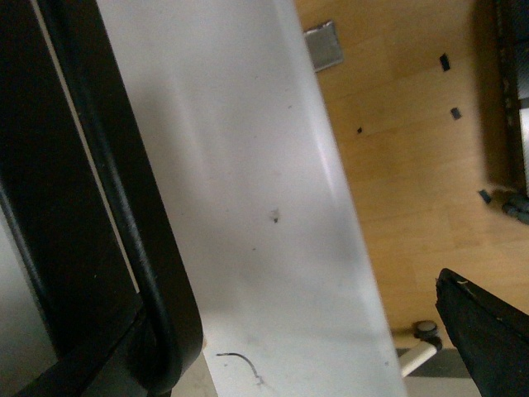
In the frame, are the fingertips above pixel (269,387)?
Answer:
yes
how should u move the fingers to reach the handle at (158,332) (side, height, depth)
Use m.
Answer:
left 0.036, down 0.000, back 0.022
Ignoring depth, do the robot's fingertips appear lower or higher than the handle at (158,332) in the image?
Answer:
higher
